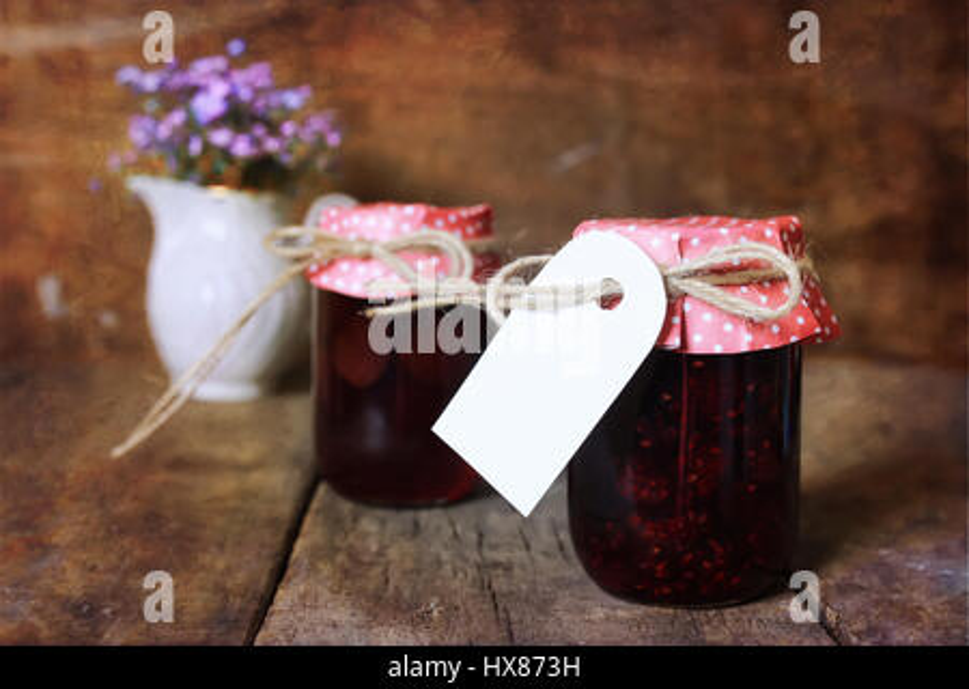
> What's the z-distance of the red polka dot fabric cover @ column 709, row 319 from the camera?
18 inches
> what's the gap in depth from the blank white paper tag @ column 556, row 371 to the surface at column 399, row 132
13 inches
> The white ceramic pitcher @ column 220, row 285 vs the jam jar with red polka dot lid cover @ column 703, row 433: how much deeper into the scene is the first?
10 inches
